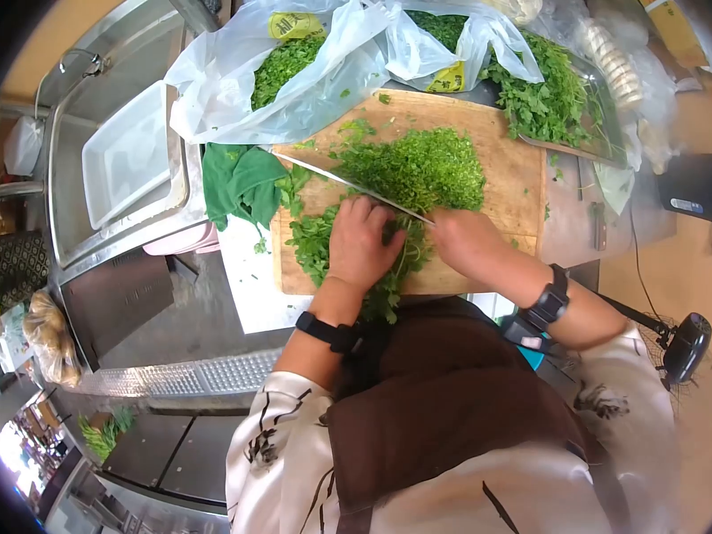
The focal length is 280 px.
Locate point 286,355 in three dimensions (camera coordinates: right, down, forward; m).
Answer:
(-0.086, 0.106, 0.312)

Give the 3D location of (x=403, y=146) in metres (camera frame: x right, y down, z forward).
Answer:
(0.070, -0.184, 0.386)

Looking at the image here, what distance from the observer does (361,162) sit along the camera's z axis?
38.8cm

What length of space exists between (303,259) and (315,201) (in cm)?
9.0

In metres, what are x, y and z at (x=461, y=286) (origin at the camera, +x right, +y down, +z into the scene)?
(0.178, 0.034, 0.439)

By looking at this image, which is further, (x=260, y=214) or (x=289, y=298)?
(x=289, y=298)

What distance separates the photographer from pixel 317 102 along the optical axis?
13.33 inches

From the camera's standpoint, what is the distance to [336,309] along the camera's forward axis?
1.077 ft

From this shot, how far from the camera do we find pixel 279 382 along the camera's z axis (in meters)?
0.283

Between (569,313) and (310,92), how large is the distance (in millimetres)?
436

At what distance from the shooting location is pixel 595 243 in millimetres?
464

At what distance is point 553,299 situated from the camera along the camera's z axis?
0.792 ft

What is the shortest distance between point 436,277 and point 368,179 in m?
0.195

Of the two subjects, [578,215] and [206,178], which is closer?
[206,178]

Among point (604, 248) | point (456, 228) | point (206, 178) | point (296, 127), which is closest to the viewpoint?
point (456, 228)

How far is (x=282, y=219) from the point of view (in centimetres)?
41.1

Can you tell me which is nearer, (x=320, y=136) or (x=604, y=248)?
(x=320, y=136)

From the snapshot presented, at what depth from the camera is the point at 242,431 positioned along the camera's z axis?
239mm

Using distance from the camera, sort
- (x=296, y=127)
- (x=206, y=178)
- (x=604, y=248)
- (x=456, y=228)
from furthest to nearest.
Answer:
1. (x=604, y=248)
2. (x=206, y=178)
3. (x=296, y=127)
4. (x=456, y=228)

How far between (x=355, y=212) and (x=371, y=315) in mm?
154

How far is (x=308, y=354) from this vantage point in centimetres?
30.9

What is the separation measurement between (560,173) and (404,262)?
40.5 centimetres

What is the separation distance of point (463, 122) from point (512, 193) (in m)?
0.152
